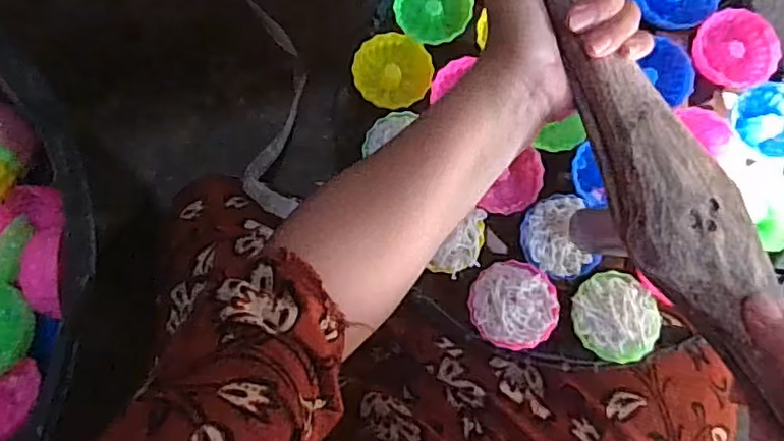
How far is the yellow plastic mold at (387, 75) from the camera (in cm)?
47.9
